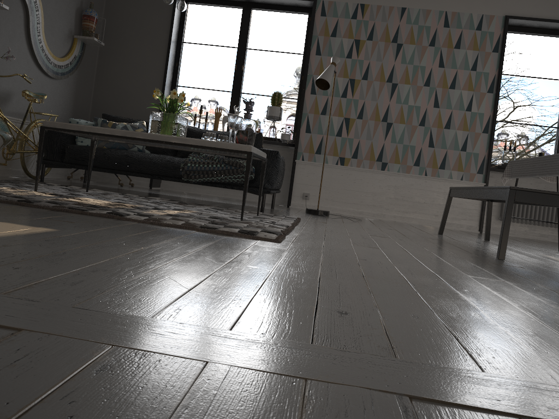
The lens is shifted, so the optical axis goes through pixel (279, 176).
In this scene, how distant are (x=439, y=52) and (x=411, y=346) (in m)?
5.50

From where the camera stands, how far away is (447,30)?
5.87m

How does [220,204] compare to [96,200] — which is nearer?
[96,200]

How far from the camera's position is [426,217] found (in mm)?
5838

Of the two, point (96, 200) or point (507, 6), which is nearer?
point (96, 200)

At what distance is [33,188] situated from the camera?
3.50 meters

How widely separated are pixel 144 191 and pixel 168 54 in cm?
195

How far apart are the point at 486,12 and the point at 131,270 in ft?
19.0

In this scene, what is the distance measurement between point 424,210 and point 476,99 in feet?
4.87

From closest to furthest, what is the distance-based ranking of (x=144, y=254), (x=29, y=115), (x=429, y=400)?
(x=429, y=400)
(x=144, y=254)
(x=29, y=115)

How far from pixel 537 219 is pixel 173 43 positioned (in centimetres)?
510

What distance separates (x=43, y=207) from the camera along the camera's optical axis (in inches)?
99.3

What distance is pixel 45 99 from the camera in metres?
5.34

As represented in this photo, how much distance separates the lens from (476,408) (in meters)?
0.72

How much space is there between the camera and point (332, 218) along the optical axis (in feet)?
15.8

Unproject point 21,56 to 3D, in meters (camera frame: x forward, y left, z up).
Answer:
(4.86, 2.60, 1.21)

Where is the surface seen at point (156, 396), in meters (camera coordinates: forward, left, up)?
(0.63, 0.16, -0.29)

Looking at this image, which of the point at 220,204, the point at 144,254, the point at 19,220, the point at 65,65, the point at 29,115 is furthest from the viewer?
the point at 65,65

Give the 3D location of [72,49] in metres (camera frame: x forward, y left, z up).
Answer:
(5.69, 2.43, 1.50)

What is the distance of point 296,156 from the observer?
6.00 m

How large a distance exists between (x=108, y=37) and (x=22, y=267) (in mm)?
5732

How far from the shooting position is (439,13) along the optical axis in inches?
232

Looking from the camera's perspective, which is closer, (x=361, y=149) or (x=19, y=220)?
(x=19, y=220)
